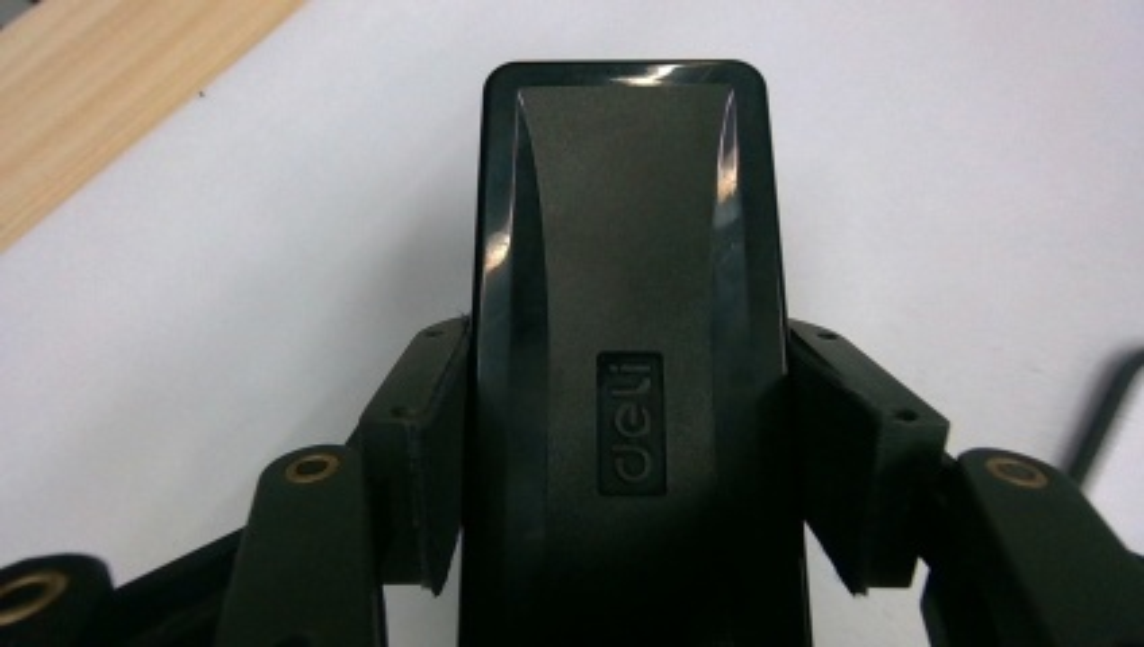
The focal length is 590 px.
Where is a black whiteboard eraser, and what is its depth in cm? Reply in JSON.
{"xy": [627, 365], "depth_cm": 8.2}
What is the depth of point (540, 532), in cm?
7.7
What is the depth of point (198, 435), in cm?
15.2
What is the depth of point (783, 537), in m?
0.077
